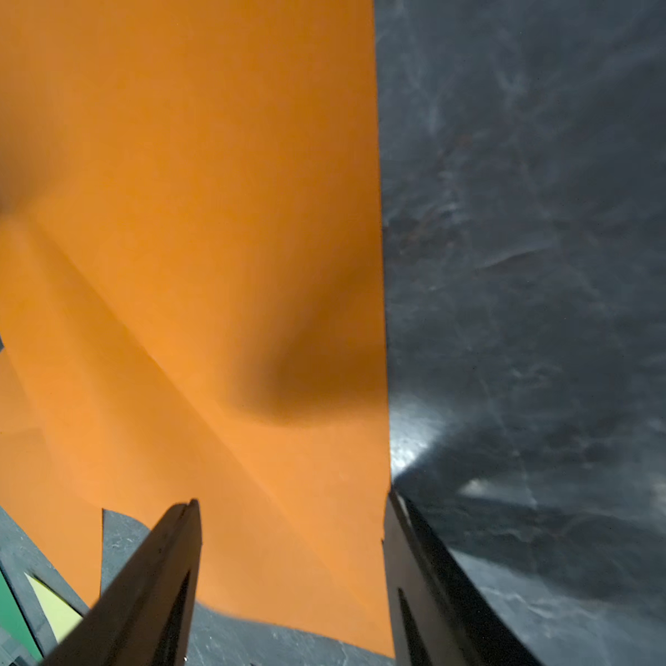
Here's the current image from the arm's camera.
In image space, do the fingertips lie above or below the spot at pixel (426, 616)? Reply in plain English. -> In the photo, the fingertips are above the spot at pixel (426, 616).
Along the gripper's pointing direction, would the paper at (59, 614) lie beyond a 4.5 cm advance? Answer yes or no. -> Yes.
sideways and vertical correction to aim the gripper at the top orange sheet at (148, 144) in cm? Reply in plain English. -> Shift 3.7 cm to the left and 8.3 cm up.
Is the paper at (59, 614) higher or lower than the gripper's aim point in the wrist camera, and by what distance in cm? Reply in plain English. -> It's 24.4 cm down.
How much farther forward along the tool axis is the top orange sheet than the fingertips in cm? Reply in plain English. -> Estimated 4.4 cm.
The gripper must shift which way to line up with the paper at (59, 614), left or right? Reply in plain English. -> Left.
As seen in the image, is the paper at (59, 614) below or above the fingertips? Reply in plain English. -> The paper at (59, 614) appears below the fingertips in the image.
